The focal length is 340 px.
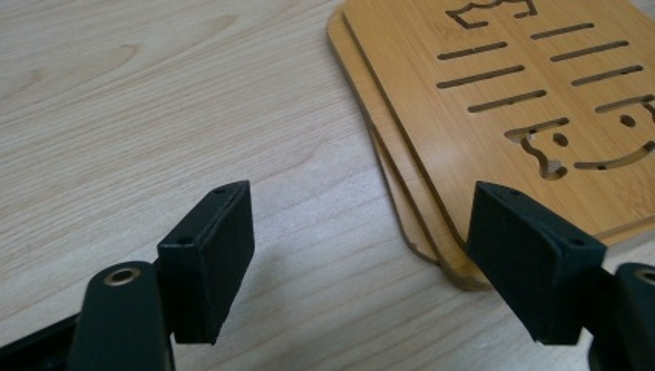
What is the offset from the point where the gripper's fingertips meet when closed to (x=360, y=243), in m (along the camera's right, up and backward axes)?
(0.001, -0.013, -0.003)

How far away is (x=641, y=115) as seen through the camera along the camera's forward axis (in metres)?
0.134

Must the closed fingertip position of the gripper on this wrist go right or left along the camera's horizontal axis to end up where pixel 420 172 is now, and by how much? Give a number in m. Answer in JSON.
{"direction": "right", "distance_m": 0.024}

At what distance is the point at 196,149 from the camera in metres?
0.132

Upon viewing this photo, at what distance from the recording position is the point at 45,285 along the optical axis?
0.106 meters

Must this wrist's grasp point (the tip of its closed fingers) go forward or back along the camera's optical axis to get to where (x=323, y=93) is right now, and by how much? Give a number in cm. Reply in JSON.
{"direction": "forward", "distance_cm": 3.4}

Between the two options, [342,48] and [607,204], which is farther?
[342,48]

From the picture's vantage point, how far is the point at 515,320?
105 mm

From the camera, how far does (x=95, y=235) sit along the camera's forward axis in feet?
0.375

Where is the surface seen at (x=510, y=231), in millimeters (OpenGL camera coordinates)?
(42, -11, -76)

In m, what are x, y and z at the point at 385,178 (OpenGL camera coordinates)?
(0.022, 0.002, -0.126)

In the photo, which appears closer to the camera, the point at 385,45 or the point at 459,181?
the point at 459,181

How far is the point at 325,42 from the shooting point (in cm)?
16.2

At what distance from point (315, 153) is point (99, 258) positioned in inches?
3.28

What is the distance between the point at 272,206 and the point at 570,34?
16.0cm

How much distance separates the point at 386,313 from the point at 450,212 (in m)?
0.040

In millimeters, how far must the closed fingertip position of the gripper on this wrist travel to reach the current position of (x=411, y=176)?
24

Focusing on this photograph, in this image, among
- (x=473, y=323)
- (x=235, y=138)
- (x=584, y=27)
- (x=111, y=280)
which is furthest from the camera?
(x=584, y=27)

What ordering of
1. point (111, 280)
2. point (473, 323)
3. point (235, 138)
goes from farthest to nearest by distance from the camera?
1. point (235, 138)
2. point (473, 323)
3. point (111, 280)

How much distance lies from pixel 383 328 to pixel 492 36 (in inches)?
5.42

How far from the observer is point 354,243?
116 mm

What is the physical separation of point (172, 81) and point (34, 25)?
81 millimetres

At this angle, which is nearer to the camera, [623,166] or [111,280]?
[111,280]

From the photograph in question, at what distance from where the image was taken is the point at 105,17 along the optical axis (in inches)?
6.55

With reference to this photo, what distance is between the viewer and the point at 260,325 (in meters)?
0.103

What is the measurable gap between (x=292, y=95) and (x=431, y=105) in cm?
5.9

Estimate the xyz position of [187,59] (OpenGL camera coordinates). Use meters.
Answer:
(-0.064, 0.058, -0.154)
